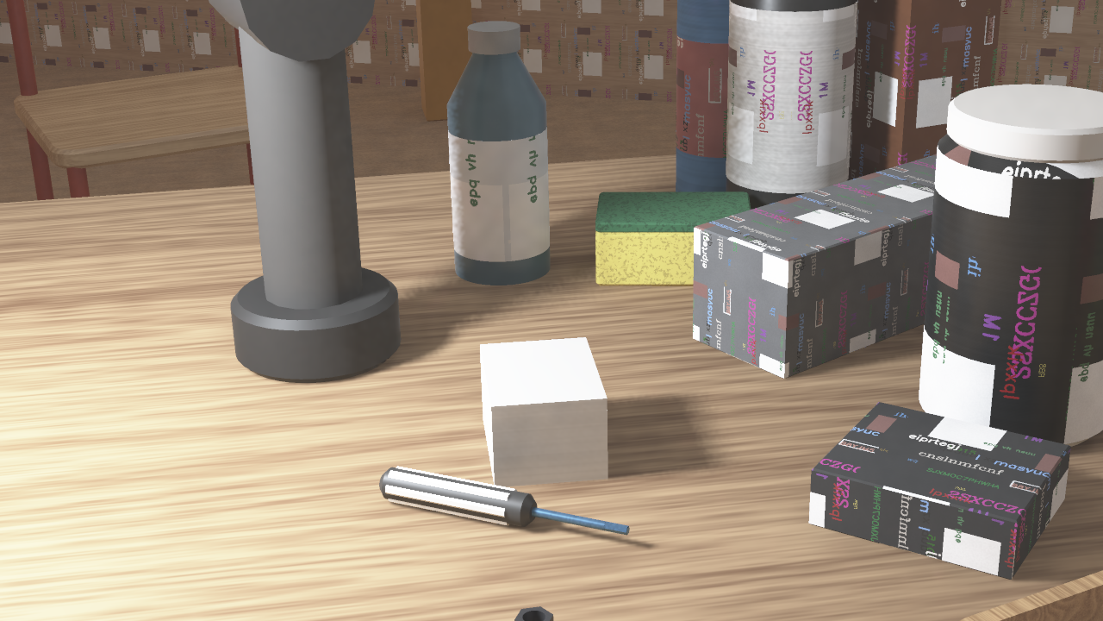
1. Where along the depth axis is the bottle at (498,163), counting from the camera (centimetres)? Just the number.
88.4
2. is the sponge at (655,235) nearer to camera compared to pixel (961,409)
No
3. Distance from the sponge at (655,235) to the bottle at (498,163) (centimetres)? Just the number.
10.0
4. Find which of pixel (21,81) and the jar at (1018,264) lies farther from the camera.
pixel (21,81)
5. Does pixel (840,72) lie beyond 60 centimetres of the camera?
Yes
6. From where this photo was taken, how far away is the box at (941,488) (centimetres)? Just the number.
62.1
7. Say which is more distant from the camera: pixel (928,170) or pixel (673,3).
pixel (673,3)
